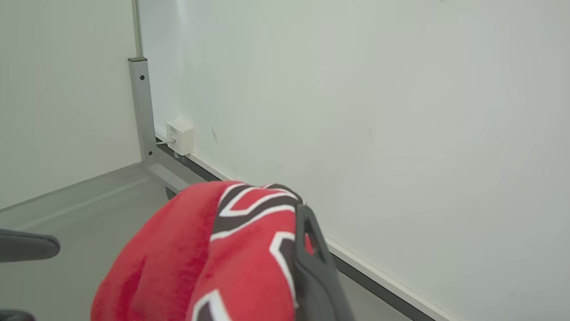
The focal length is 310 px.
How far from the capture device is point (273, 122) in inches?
30.06

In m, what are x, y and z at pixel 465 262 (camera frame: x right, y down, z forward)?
(0.339, 0.191, 0.545)

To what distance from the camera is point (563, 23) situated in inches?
15.07

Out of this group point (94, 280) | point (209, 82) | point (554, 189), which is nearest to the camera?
point (554, 189)

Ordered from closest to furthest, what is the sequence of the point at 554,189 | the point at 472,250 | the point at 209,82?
the point at 554,189 → the point at 472,250 → the point at 209,82

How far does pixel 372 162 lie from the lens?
0.616m

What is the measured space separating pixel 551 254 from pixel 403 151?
288mm

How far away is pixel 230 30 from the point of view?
769 millimetres

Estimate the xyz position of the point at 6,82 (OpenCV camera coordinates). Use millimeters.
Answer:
(-576, -162, 649)

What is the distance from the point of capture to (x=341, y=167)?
67.0 centimetres

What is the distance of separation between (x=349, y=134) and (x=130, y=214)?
0.643 meters

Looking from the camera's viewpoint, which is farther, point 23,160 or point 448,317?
point 23,160

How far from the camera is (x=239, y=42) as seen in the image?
2.507 ft

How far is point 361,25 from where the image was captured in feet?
1.833

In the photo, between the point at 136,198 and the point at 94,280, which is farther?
the point at 136,198

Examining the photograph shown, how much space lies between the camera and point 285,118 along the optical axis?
73.7cm

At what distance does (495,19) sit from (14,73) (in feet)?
2.895

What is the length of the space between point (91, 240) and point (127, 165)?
0.241 meters

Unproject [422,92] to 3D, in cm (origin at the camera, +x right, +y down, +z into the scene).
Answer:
(23.0, -11.3, 52.0)

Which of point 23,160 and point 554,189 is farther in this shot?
point 23,160

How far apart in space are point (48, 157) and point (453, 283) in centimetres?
95.9

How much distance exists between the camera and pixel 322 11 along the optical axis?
60.2 centimetres

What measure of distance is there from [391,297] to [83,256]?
2.386 feet
